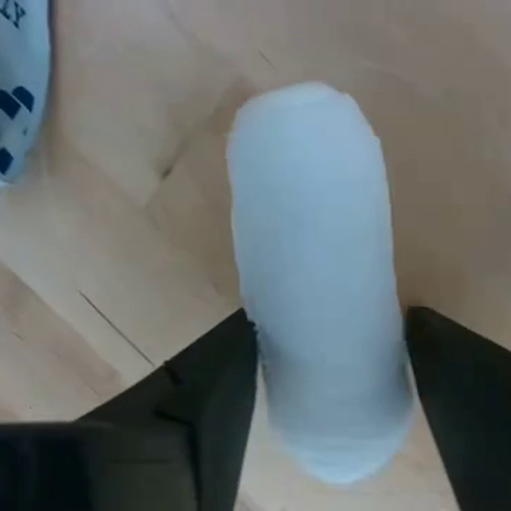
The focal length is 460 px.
Tell me how long the white cylinder is, end to end. -> 0.089 m.
Do you know how wide the white cylinder is? -> 0.034 m.
please estimate depth for the white cylinder -> 0.092 m.
